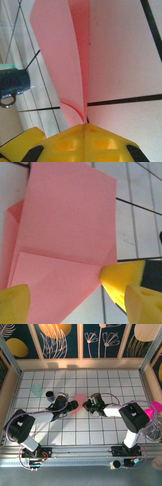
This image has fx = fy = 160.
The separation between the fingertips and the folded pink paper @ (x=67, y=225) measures 9.1 cm.
